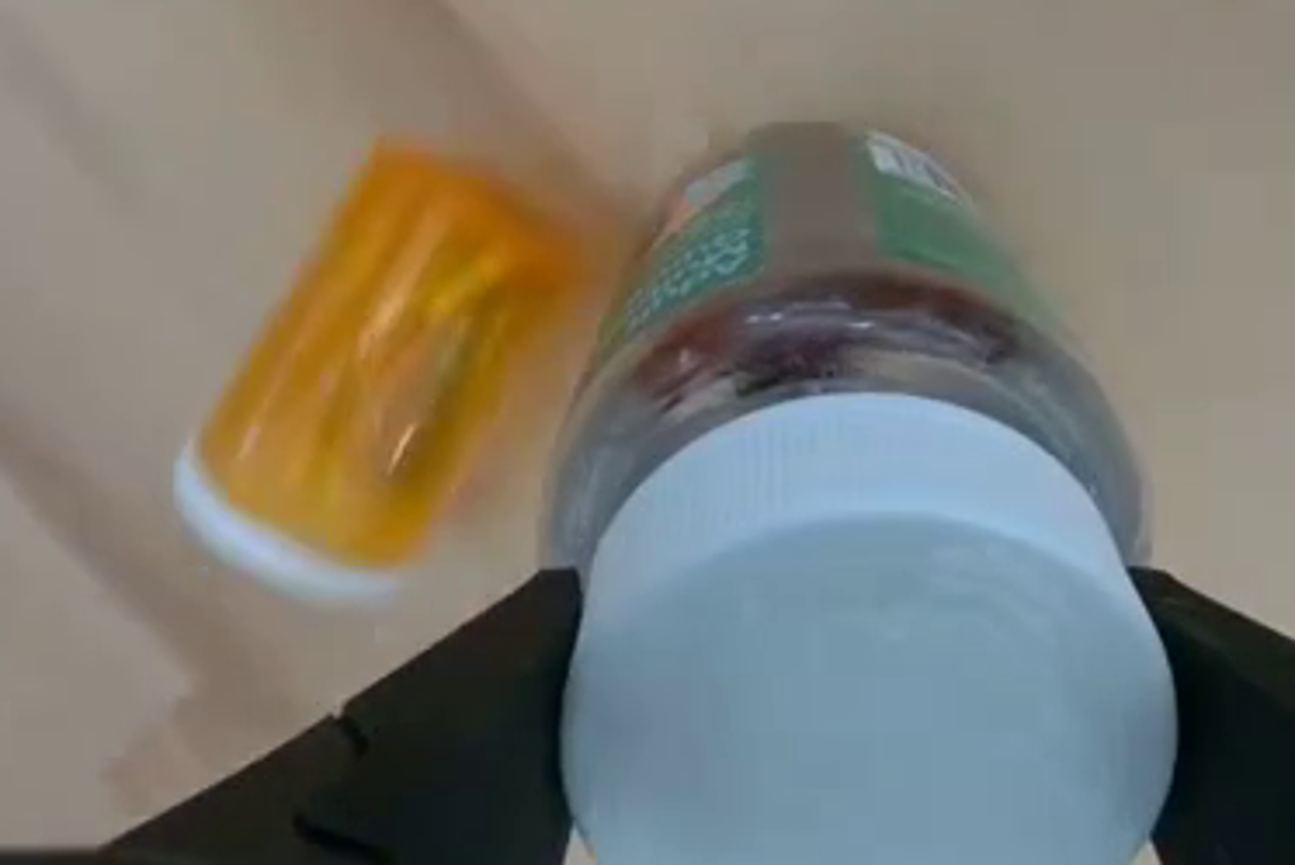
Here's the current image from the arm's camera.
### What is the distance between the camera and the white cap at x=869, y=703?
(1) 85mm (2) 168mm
(1) 85mm

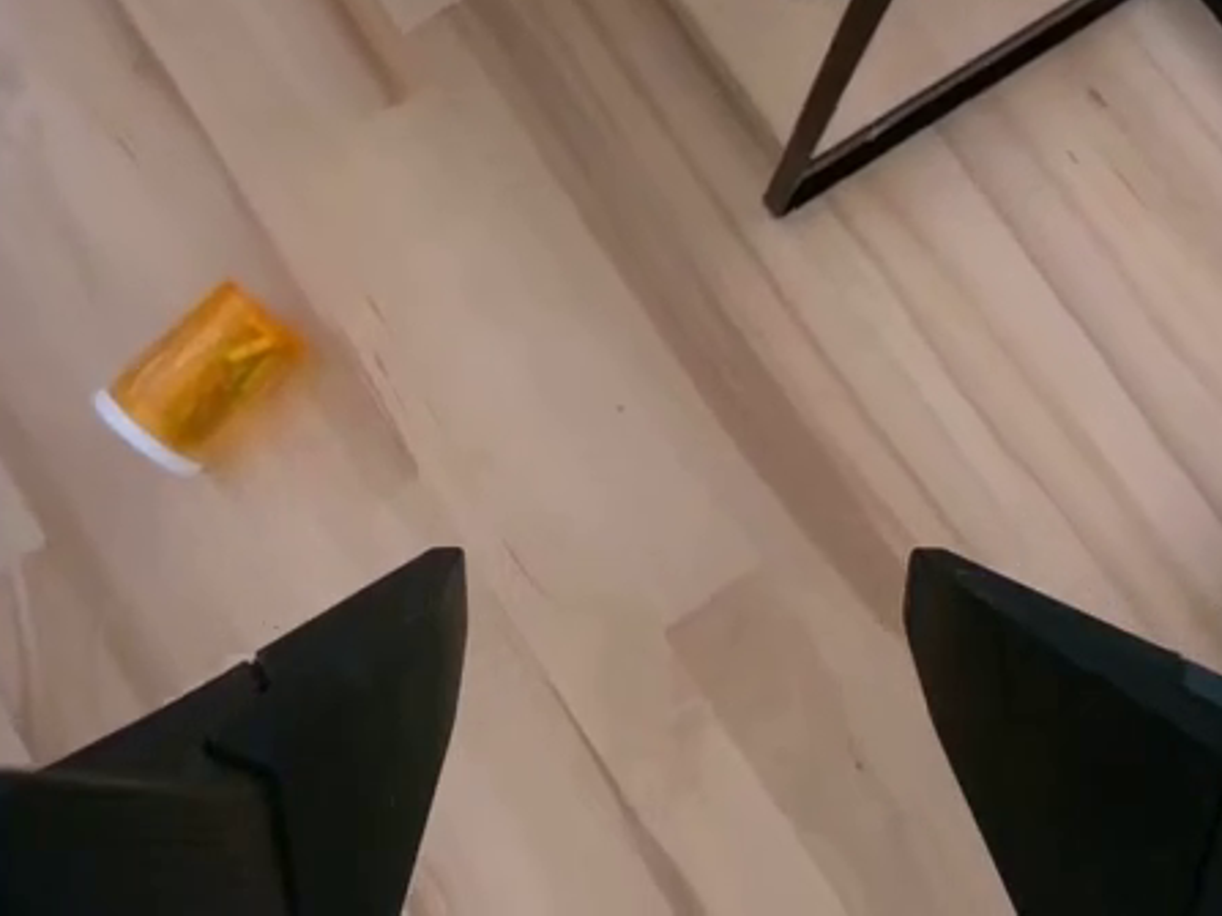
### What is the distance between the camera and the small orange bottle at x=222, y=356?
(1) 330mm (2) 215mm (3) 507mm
(1) 330mm

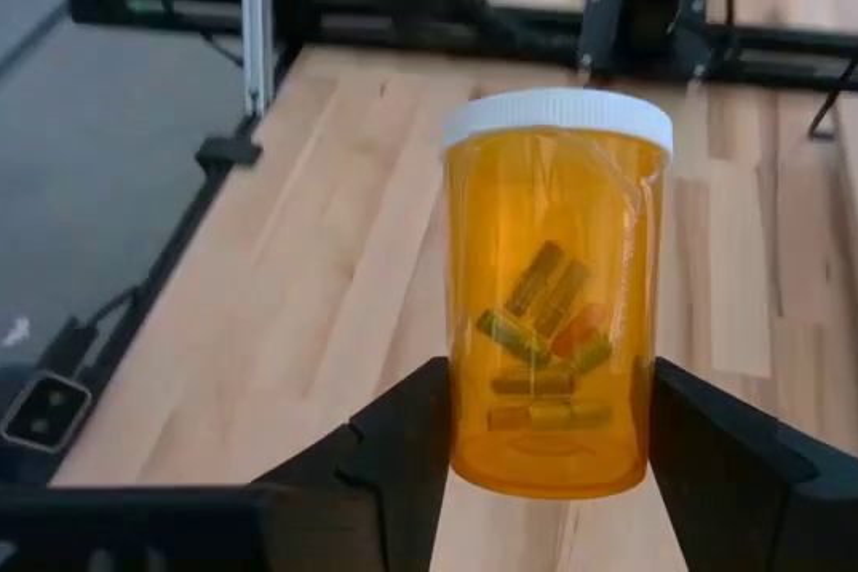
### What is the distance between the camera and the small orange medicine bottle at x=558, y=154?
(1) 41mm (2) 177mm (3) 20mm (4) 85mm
(4) 85mm

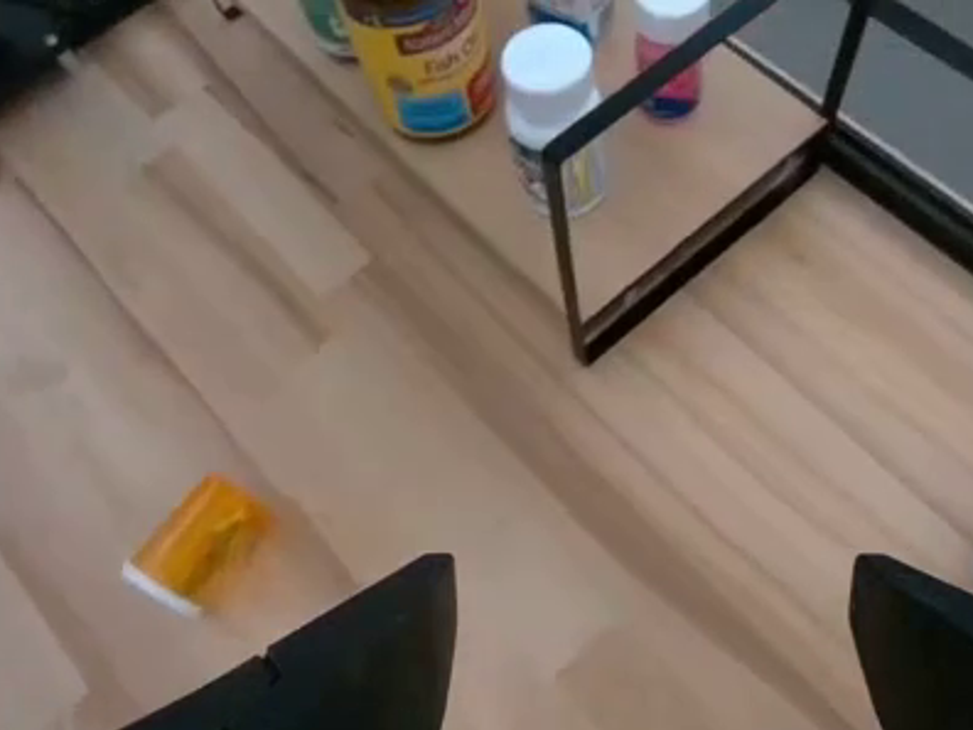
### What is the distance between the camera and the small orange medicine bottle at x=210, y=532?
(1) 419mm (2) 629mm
(1) 419mm

